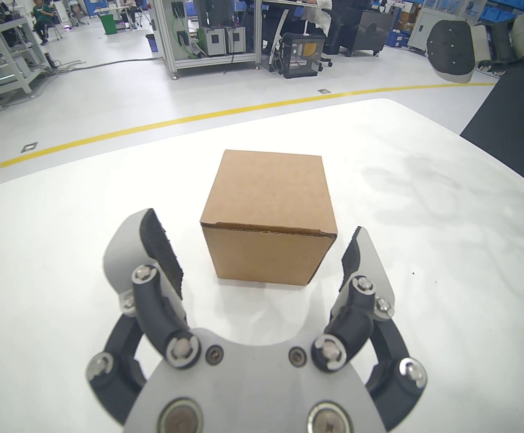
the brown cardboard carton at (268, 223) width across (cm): 7.9
